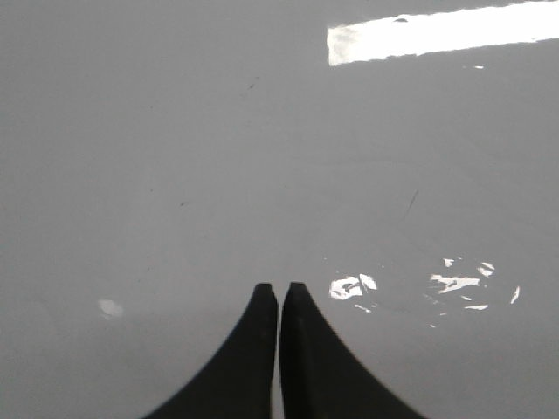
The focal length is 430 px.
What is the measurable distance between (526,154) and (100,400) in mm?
225

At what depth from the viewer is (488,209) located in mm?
201

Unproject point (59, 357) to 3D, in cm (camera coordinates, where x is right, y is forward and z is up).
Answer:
(-9.9, 19.6, -7.4)

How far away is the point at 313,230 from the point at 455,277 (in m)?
0.066

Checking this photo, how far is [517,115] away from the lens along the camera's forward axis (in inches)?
8.39

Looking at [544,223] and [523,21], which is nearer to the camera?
[544,223]

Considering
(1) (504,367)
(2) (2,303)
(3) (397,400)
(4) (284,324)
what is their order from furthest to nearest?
(2) (2,303) → (1) (504,367) → (4) (284,324) → (3) (397,400)

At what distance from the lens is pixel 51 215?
0.215 m

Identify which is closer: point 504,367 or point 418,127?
point 504,367

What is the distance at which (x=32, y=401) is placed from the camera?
0.627 ft

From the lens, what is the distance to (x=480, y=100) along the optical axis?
0.217 meters

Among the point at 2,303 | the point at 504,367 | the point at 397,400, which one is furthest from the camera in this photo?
the point at 2,303

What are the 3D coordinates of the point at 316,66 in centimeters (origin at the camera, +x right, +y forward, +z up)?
(1.9, 22.8, 6.6)

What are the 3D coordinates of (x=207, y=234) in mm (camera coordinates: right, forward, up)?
(-35, 207, -20)

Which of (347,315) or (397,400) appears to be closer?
(397,400)

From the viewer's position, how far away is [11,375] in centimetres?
19.4

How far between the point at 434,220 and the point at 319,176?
0.189 feet

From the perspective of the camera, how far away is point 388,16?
0.765 feet

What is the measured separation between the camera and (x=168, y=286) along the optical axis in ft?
0.662

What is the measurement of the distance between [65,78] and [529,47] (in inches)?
9.61

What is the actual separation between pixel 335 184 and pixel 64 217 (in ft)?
0.442

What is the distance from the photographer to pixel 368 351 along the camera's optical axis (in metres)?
0.188
